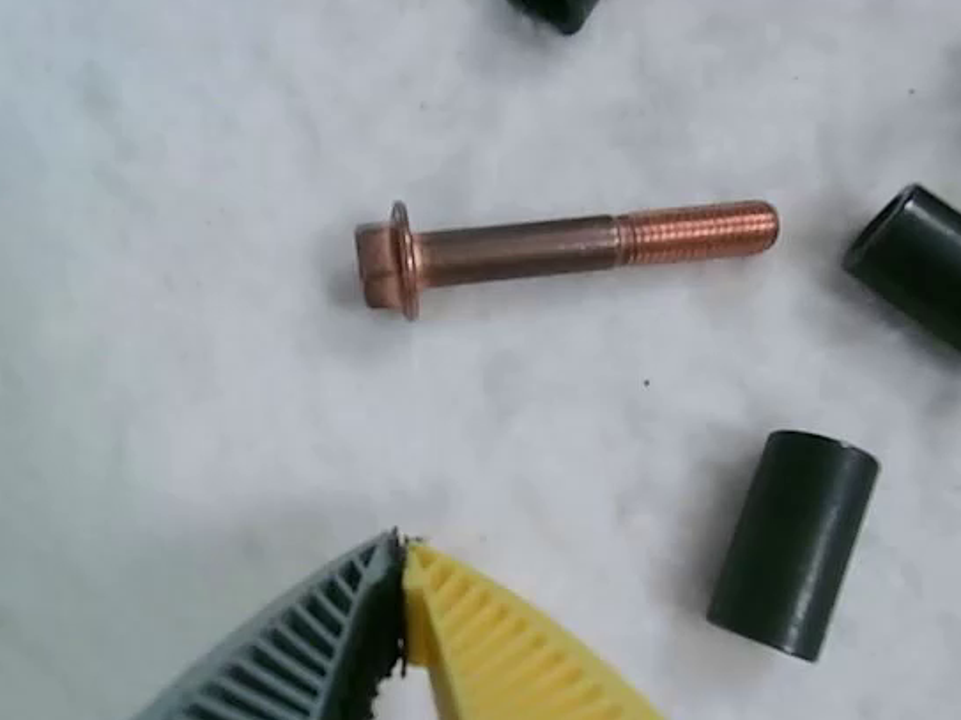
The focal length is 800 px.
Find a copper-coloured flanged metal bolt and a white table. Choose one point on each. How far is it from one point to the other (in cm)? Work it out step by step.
Copper-coloured flanged metal bolt: pixel (567, 250), depth ≈ 13.8 cm
White table: pixel (99, 335), depth ≈ 15.0 cm
Difference in the image plane ≈ 8.7 cm
Depth difference = 15.0 - 13.8 = 1.2 cm
Distance = √(difference in the image plane² + depth difference²) = √(8.7² + 1.2²) = 8.8 cm
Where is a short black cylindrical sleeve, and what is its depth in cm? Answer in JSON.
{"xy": [797, 540], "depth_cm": 12.5}
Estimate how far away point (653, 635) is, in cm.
13.5
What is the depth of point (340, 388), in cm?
14.6
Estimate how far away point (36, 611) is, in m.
0.141
